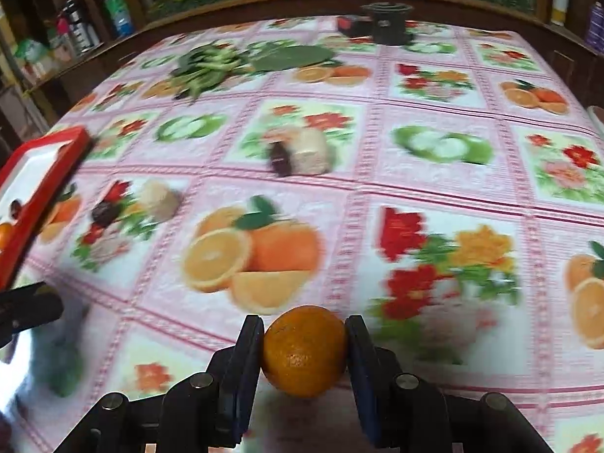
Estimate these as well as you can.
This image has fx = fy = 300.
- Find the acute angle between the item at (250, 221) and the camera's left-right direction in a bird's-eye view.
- 5°
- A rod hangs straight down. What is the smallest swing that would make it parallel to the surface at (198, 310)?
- 90°
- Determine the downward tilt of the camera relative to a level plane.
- 52°
